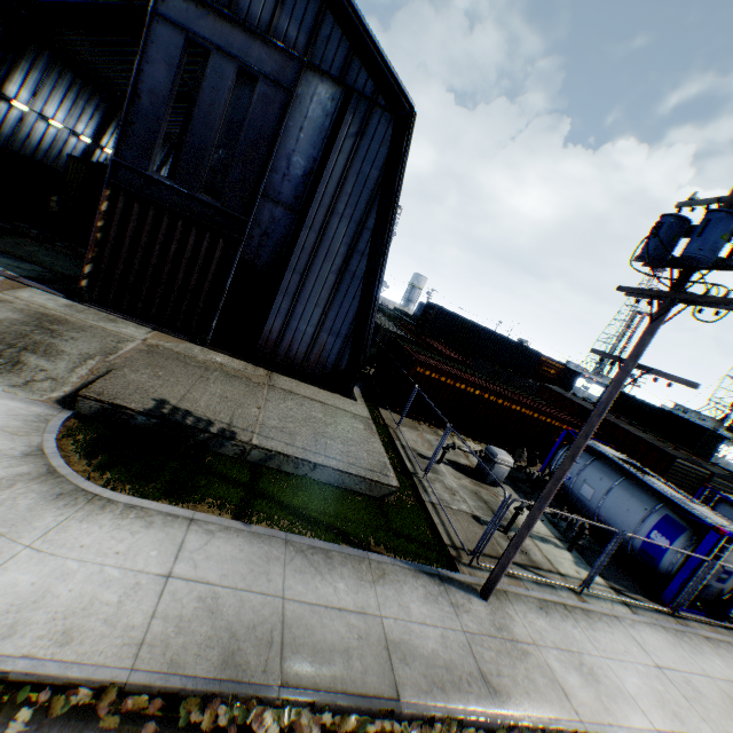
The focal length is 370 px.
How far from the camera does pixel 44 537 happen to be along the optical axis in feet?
18.0

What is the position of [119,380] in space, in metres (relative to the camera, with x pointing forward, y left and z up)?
(9.42, 6.35, -0.37)

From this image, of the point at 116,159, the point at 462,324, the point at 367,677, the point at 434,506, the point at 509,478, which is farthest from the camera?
the point at 462,324

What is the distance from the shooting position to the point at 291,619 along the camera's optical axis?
5.95 meters

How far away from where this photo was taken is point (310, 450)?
10.3 m

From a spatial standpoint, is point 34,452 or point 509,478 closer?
point 34,452

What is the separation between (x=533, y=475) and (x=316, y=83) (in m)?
17.1

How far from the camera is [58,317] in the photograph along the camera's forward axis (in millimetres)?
11281

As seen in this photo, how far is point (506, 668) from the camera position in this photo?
269 inches

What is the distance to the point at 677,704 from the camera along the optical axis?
7.84 m

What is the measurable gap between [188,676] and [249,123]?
47.7 ft

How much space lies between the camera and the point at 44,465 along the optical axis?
6.66m

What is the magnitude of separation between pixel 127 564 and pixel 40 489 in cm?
213

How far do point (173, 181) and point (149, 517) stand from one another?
11.1m

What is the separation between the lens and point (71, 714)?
4047 millimetres

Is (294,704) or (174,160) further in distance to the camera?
(174,160)

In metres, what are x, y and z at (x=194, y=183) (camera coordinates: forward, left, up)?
(12.66, 5.96, 6.31)

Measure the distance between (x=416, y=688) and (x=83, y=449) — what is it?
24.8 feet

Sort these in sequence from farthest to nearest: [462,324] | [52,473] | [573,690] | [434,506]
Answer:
[462,324] > [434,506] > [573,690] > [52,473]

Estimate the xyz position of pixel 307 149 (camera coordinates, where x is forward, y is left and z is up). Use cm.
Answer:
(1306, 210, 774)

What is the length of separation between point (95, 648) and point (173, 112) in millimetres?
50985

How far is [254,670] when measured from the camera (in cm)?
502

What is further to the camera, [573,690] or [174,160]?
[174,160]
